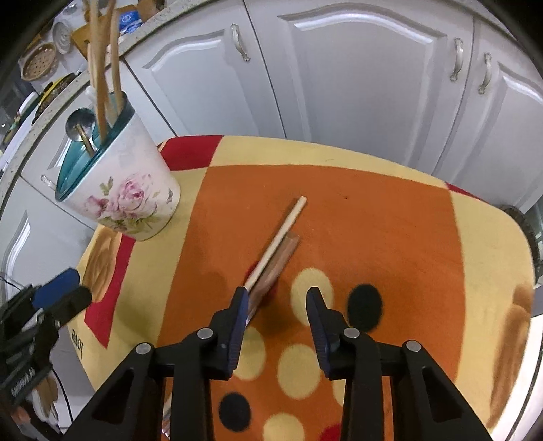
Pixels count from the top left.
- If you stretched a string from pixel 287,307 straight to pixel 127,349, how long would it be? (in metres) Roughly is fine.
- around 0.18 metres
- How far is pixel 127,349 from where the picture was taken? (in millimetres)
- around 158 millimetres
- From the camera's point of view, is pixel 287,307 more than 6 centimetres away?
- yes
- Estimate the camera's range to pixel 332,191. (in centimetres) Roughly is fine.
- around 18 centimetres
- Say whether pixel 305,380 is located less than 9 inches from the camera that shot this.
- yes
